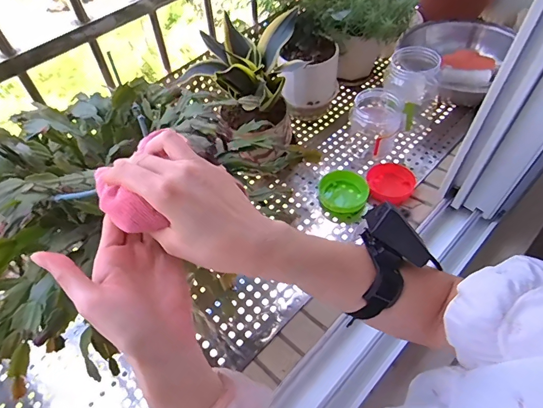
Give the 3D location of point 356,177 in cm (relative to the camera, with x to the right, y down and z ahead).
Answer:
(16.5, -5.1, 74.5)

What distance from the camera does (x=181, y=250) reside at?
0.313m

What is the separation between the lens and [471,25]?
0.964 metres

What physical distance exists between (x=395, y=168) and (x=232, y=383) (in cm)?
55.5

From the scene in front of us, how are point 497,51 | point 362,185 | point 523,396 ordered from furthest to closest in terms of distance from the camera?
point 497,51
point 362,185
point 523,396

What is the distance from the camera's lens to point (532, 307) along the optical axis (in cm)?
31.8

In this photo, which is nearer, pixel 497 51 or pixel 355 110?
pixel 355 110

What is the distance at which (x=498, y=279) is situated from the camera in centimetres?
33.7

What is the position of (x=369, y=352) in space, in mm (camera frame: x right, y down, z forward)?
(128, 194, 505)

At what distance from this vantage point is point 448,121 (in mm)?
863

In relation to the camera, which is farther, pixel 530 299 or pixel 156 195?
pixel 530 299

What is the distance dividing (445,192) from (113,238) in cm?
55.3

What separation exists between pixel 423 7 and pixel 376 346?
994mm

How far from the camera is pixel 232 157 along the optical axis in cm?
52.6

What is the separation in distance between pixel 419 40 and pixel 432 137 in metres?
0.298

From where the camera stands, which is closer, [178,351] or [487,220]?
[178,351]

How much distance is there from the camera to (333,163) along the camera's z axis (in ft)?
2.613

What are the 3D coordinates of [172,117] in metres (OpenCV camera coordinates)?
(-0.121, -0.106, 0.470)

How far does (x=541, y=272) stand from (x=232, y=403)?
0.942 ft

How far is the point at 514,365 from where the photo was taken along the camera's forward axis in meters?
0.305

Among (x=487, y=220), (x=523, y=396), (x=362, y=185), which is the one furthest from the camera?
(x=362, y=185)

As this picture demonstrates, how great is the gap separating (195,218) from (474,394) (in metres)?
0.273

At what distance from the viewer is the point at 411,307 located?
15.32 inches
